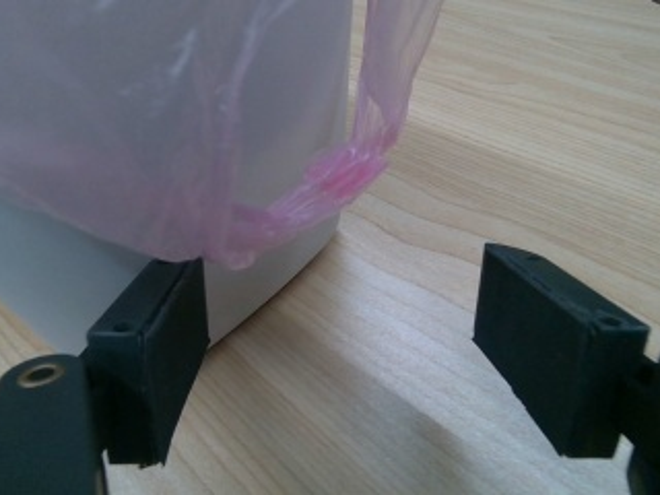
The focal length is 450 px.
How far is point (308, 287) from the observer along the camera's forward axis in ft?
0.494

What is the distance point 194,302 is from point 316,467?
5.8 centimetres

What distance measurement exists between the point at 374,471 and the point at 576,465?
0.050m

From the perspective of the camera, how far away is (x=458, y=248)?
16.1 cm

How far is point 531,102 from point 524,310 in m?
0.171

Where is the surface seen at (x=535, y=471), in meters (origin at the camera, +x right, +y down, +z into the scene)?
(0.050, 0.055, 0.112)

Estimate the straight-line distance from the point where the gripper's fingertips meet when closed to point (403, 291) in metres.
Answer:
0.042

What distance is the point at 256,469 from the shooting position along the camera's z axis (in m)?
0.113

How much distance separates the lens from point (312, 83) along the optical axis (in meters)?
0.095

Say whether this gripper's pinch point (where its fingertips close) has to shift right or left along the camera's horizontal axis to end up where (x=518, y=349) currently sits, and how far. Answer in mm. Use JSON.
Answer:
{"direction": "right", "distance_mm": 33}

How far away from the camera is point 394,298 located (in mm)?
147

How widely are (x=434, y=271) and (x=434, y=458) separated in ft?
0.199

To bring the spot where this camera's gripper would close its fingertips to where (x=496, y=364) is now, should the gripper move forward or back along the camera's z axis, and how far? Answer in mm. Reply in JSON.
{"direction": "back", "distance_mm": 17}

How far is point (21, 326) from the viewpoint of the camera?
14.3 cm

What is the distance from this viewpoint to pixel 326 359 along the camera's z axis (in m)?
0.133

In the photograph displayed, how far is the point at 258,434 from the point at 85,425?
2.97 inches

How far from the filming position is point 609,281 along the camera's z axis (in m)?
0.149

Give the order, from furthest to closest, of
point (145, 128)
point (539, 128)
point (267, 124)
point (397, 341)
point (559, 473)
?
1. point (539, 128)
2. point (397, 341)
3. point (559, 473)
4. point (267, 124)
5. point (145, 128)

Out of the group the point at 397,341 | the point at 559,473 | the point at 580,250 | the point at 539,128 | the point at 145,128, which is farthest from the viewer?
the point at 539,128

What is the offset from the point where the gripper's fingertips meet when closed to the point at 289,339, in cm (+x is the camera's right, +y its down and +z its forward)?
(-1.5, 2.2, 2.5)

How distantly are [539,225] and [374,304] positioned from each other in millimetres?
71

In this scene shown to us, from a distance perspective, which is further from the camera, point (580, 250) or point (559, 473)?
point (580, 250)

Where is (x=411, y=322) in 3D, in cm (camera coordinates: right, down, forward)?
(2.5, 2.3, 14.1)

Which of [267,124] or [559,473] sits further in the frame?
[559,473]

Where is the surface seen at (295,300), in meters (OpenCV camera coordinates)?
(-0.011, 0.017, 0.147)

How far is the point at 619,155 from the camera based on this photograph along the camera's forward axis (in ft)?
0.632

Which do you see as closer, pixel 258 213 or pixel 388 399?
pixel 258 213
